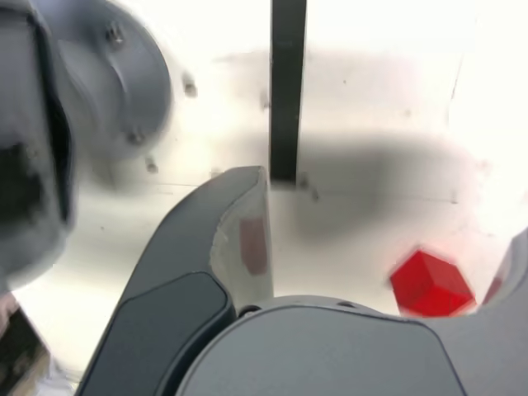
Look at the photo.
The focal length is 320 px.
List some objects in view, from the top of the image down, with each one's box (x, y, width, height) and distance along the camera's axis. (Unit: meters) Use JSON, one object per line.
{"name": "black metal bar", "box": [270, 0, 37, 184], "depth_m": 0.180}
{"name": "red cube", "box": [390, 250, 85, 67], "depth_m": 0.242}

